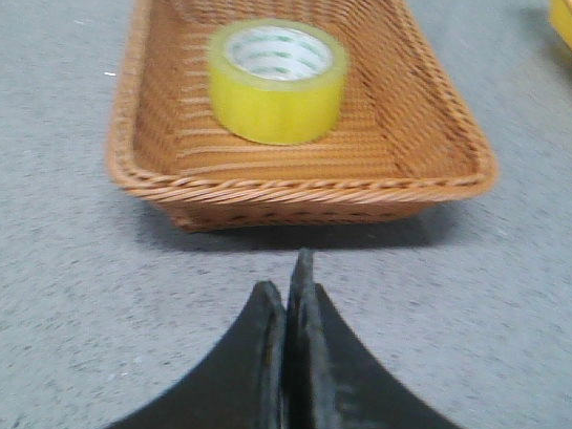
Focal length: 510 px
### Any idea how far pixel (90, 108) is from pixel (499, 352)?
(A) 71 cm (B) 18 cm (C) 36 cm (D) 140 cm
C

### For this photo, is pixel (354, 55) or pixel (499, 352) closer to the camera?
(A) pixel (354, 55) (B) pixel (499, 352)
B

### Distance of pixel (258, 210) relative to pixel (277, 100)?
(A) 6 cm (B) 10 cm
B

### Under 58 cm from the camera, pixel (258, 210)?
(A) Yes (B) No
A

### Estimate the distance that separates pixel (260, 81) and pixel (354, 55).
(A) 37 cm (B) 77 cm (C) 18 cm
C

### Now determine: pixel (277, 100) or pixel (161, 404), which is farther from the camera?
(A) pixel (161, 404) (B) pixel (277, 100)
B

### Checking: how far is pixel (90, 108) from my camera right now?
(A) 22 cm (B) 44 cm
B

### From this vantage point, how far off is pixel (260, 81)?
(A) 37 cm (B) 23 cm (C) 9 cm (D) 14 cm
A

